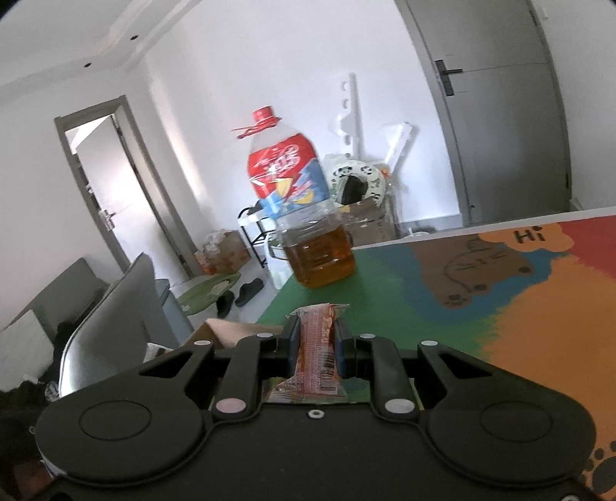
(1) Is the gap between the camera and the point at (364, 145) smaller than 0.7 m? (yes/no)
Solution: no
(2) How far is the point at (201, 227) from me, looking through this camera?
Solution: 2.71 m
(3) What distance is the point at (371, 285) from the camera at?
Solution: 0.43 m
(4) For the log: distance between the point at (379, 231) and the point at (320, 364)?
Solution: 1.67 m
